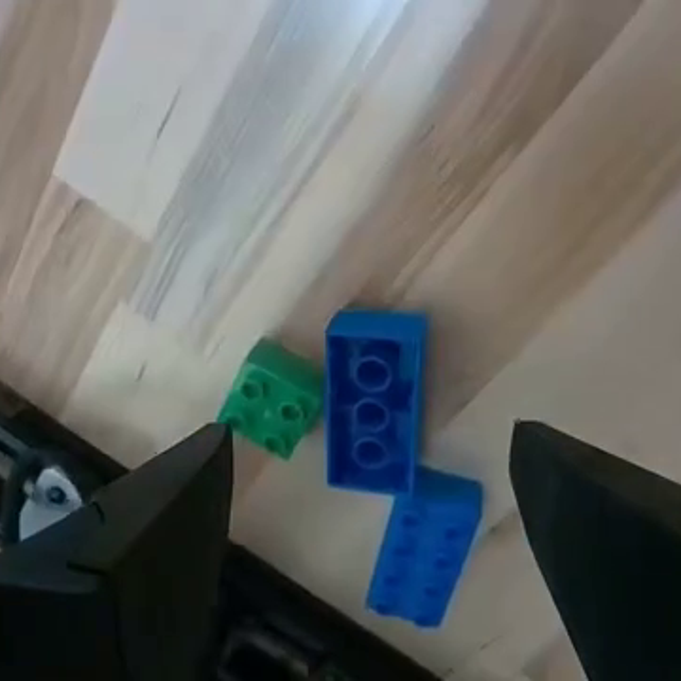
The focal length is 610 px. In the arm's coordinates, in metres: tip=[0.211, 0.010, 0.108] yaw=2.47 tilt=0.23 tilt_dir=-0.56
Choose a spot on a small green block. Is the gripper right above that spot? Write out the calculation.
Small green block: at (277, 396)
Where the gripper would land: (420, 281)
Error right in the picture ≈ -0.049 m
Error up in the picture ≈ -0.041 m
Picture right, in the arm's axes = (cos(yaw), sin(yaw)) = (cos(2.47), sin(2.47)) = (-0.783, 0.622)
Picture up, in the arm's axes = (-sin(yaw), cos(yaw)) = (-0.622, -0.783)
Move = error right * picture right + error up * picture up = -0.049 * (-0.783, 0.622) + (-0.041) * (-0.622, -0.783) = (0.064, 0.002) m
New position = tip + move = (0.211, 0.010) + (0.064, 0.002) = (0.275, 0.012) m
Distance to move = sqrt(0.064^2 + 0.002^2) = 0.064 m
Lined up (within 0.02 m)? 0.064 >= 0.02, so no
